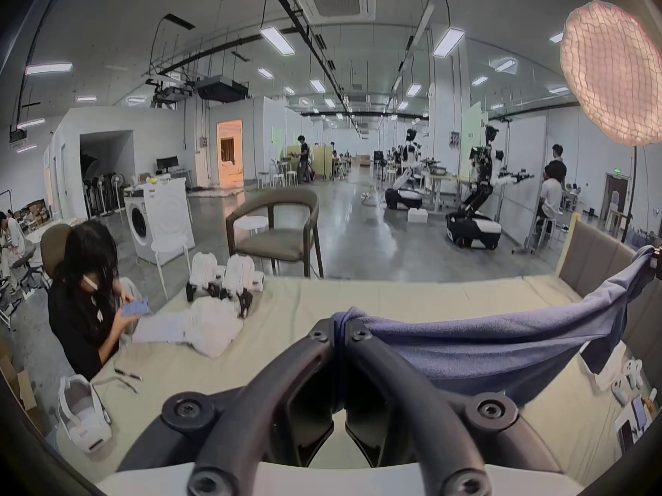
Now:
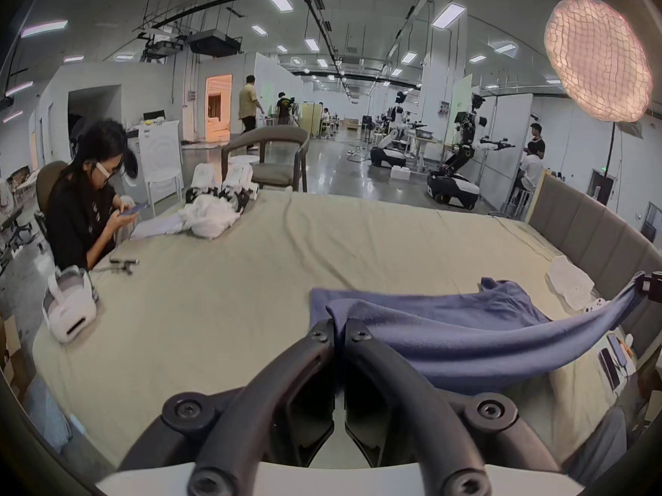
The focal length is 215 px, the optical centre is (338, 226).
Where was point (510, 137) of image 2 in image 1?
[528, 166]
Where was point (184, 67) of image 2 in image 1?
[194, 112]
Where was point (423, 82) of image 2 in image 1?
[430, 113]
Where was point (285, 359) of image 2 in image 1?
on the gripper
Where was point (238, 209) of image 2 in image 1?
[241, 313]
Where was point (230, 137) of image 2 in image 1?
[243, 183]
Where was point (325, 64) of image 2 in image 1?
[332, 104]
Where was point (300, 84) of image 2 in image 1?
[310, 124]
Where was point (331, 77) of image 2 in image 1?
[339, 116]
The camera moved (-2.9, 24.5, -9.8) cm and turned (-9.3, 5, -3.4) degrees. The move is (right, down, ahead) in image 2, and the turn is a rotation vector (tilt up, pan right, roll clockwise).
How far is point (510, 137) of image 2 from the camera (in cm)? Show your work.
In image 1: (528, 166)
Lens distortion: too large to triangulate
Depth ~ 219.4 cm
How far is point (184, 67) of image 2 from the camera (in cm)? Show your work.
In image 1: (194, 112)
Lens distortion: too large to triangulate
Depth ~ 432.3 cm
